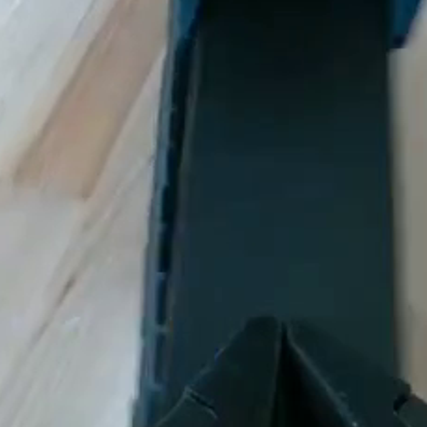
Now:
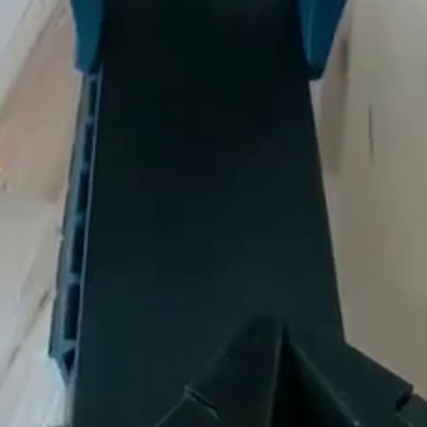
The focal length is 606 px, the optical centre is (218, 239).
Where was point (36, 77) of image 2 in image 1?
[79, 91]
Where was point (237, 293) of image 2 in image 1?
moved
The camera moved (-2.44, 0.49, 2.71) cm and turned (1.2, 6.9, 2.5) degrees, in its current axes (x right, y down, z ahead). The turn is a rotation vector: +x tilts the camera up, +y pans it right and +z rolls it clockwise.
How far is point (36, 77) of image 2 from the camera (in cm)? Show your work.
In image 1: (79, 91)
Lens distortion: small
With the camera's turn undone = (79, 91) rotated by (-1.2, -6.9, -2.5) degrees = (-6, 107)
Shift in x = -6 - 36 = -42 px
Pixels from centre = -6 - 218 = -224 px
Depth = (focal length * move right - pixels from centre * move ahead) / shift = (606 * (-2.44) - (-224) * 2.71) / (-42) = (-1478.64 - (-607.04)) / (-42) = -871.6 / (-42) = 20.8 cm
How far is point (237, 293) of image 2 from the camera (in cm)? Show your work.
In image 1: it moved, so can't triangulate
Depth by eye ≈ 11.1 cm
